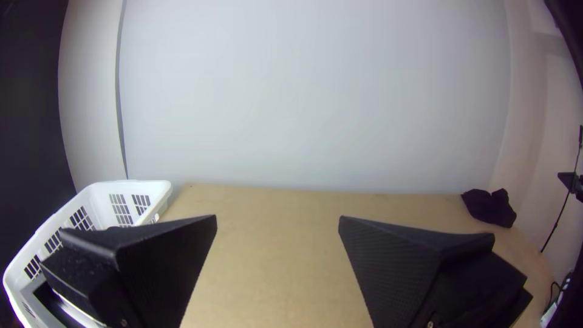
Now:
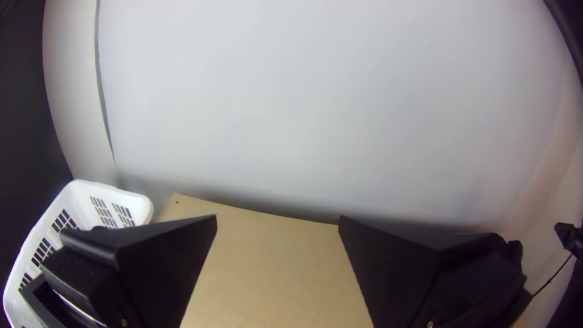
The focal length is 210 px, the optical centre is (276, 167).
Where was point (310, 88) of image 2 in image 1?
[285, 92]
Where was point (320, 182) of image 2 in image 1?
[304, 165]
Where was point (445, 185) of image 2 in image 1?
[411, 155]
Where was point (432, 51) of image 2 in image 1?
[368, 50]
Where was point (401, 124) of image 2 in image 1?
[356, 108]
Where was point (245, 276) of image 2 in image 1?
[251, 223]
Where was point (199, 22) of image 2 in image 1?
[205, 54]
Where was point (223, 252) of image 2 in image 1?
[232, 211]
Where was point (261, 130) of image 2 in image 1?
[254, 128]
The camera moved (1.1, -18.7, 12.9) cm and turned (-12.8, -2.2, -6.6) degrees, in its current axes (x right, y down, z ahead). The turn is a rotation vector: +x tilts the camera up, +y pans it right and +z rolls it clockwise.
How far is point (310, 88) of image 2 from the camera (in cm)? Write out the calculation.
Match in image 1: (285, 92)
Lens distortion: small
Without the rotation = (285, 92) rotated by (12.8, 2.2, 6.6) degrees = (307, 35)
Disparity in y = 35 - 88 = -53 px
Pixels from centre = 35 - 167 = -132 px
Depth = (focal length * move down - pixels from centre * move ahead) / disparity = (210 * (-18.7) - (-132) * 12.9) / (-53) = (-3927 - (-1702.8)) / (-53) = -2224.2 / (-53) = 42.0 cm
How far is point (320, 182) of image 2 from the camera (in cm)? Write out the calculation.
Match in image 1: (304, 165)
Lens distortion: small
Without the rotation = (304, 165) rotated by (12.8, 2.2, 6.6) degrees = (316, 121)
Disparity in y = 121 - 182 = -61 px
Pixels from centre = 121 - 167 = -46 px
Depth = (focal length * move down - pixels from centre * move ahead) / disparity = (210 * (-18.7) - (-46) * 12.9) / (-61) = (-3927 - (-593.4)) / (-61) = -3333.6 / (-61) = 54.6 cm
